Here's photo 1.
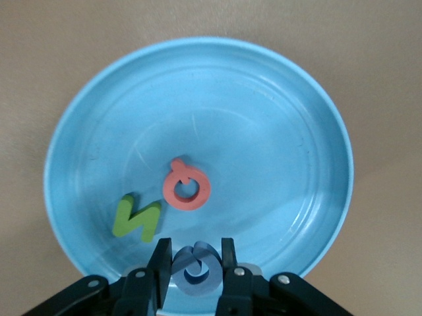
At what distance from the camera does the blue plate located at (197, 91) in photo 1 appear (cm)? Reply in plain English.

Its depth is about 16.2cm.

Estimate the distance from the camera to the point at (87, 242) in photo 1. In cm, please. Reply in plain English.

The depth is 17.6cm.

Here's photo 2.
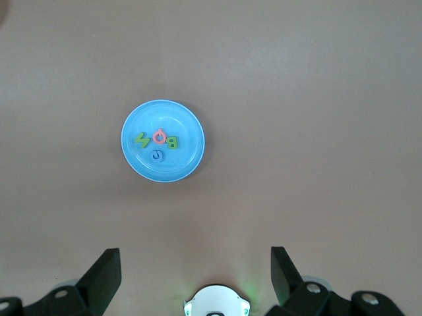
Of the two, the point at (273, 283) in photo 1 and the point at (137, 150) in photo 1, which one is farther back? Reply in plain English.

the point at (137, 150) in photo 1

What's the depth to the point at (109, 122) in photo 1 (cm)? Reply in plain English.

About 16.2cm.

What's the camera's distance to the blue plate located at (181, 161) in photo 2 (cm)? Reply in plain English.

63.2cm.

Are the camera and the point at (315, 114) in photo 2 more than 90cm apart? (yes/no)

No

